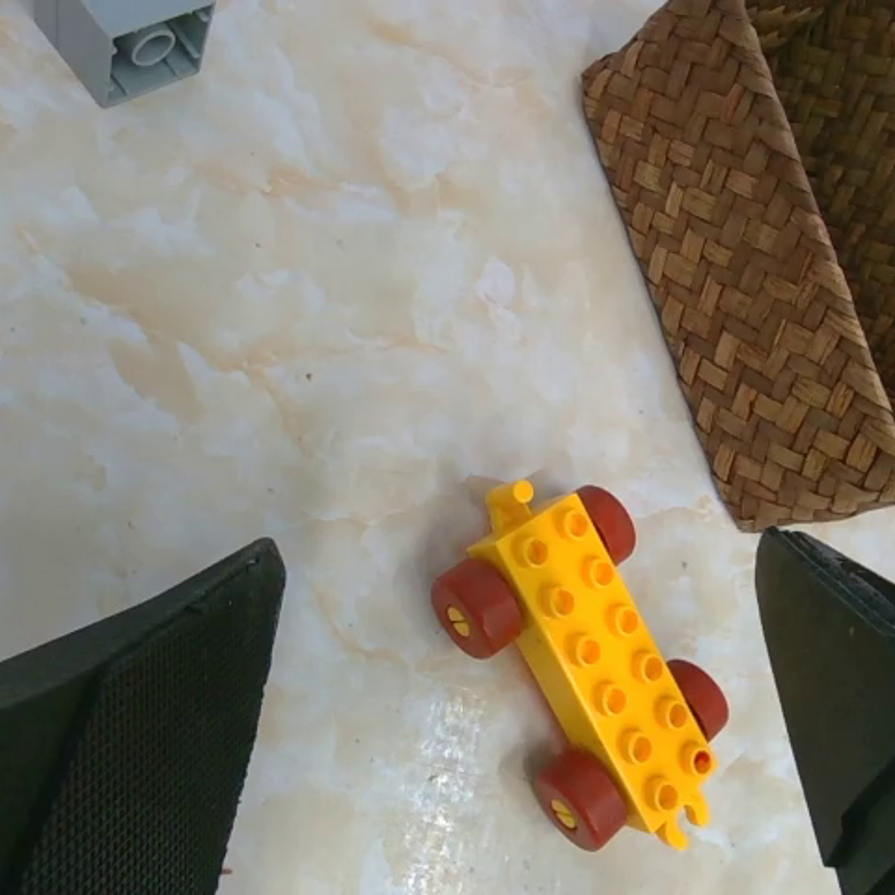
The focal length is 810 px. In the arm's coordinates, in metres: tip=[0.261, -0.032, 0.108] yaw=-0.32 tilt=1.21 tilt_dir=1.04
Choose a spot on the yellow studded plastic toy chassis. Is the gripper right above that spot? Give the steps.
Yellow studded plastic toy chassis: at (580, 662)
Spot straight below the gripper: (365, 597)
Error right in the image ≈ 0.052 m
Error up in the image ≈ -0.017 m
Image right, in the arm's axes = (cos(yaw), sin(yaw)) = (cos(-0.32), sin(-0.32)) = (0.949, -0.315)
Image up, in the arm's axes = (-sin(yaw), cos(yaw)) = (0.315, 0.949)
Move = error right × image right + error up × image up = 0.052 × (0.949, -0.315) + (-0.017) × (0.315, 0.949) = (0.044, -0.033) m
New position = tip + move = (0.261, -0.032) + (0.044, -0.033) = (0.305, -0.065) m
Length of the move = √(0.044² + (-0.033)²) = 0.055 m
Lined up (within 0.02 m)? 0.055 ≥ 0.02, so no
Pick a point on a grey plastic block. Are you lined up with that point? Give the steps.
Grey plastic block: at (129, 38)
Spot straight below the gripper: (365, 597)
Error right in the image ≈ -0.082 m
Error up in the image ≈ 0.133 m
Image right, in the arm's axes = (cos(yaw), sin(yaw)) = (cos(-0.32), sin(-0.32)) = (0.949, -0.315)
Image up, in the arm's axes = (-sin(yaw), cos(yaw)) = (0.315, 0.949)
Move = error right × image right + error up × image up = -0.082 × (0.949, -0.315) + 0.133 × (0.315, 0.949) = (-0.036, 0.152) m
New position = tip + move = (0.261, -0.032) + (-0.036, 0.152) = (0.225, 0.120) m
Length of the move = √((-0.036)² + 0.152²) = 0.156 m
Lined up (within 0.02 m)? 0.156 ≥ 0.02, so no
